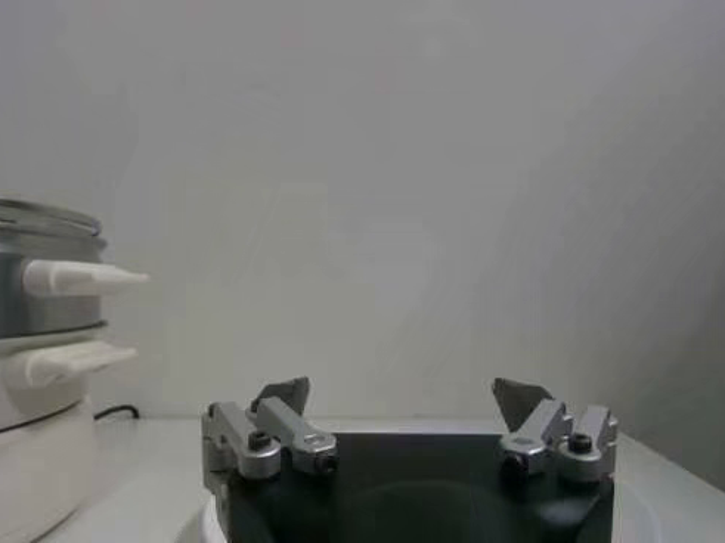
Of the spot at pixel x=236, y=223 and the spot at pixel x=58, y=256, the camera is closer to the spot at pixel x=58, y=256.
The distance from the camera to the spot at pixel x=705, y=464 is 67.4 centimeters.
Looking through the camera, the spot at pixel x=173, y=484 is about 44.2 centimeters away.
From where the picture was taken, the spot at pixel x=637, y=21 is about 67.5 centimeters away.
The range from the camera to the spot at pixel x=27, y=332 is 32.3 centimeters.
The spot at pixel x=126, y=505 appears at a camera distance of 39.9 centimeters.
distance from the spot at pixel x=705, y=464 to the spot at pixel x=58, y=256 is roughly 82.6 centimeters
